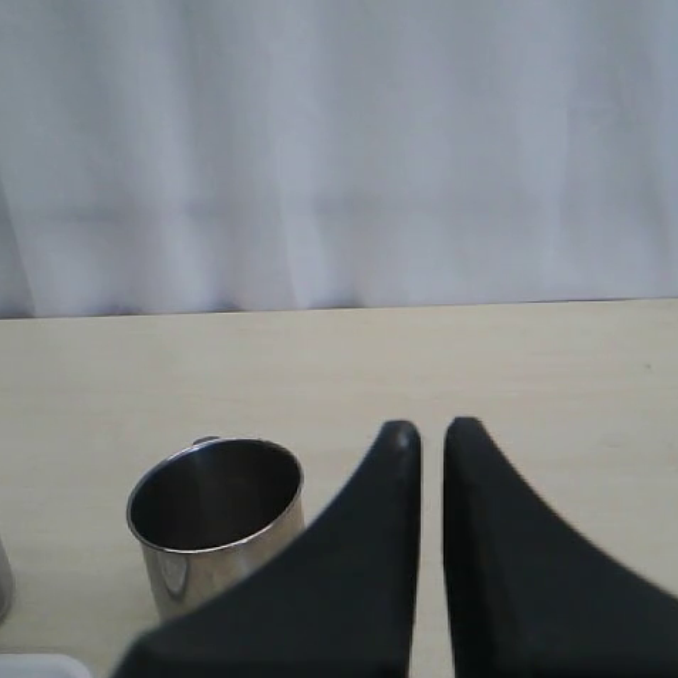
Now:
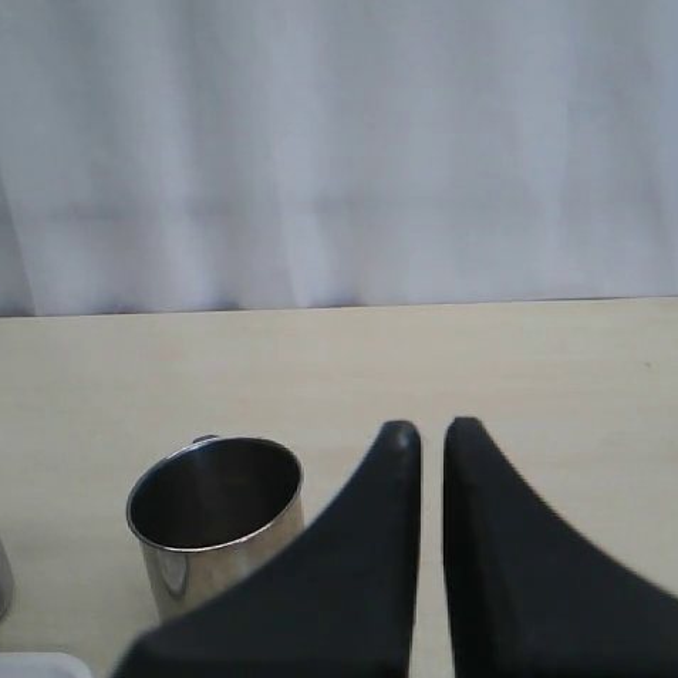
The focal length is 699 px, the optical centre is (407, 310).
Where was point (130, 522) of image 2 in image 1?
[130, 523]
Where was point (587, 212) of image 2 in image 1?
[587, 214]
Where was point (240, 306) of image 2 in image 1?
[240, 307]
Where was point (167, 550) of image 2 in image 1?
[166, 552]
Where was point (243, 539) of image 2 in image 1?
[244, 540]
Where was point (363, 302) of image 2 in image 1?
[363, 303]
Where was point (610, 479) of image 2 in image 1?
[611, 481]
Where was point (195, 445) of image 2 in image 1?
[195, 447]
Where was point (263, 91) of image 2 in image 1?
[263, 93]
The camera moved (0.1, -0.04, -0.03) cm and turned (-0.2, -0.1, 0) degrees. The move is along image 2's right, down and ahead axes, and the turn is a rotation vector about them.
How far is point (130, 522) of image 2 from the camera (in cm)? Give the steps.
Match in image 1: (130, 523)
Lens distortion: small
Corrected for the turn = (130, 523) rotated by (0.2, 0.1, 0) degrees = (132, 520)
Parallax in x = 132 − 130 = 2 px, too small to triangulate
Depth ≈ 32.8 cm
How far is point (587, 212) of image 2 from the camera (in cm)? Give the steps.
Match in image 1: (587, 214)
Lens distortion: small
Corrected for the turn = (587, 214) rotated by (0.2, 0.1, 0) degrees = (588, 211)
Parallax in x = 588 − 587 = 1 px, too small to triangulate
Depth ≈ 70.9 cm
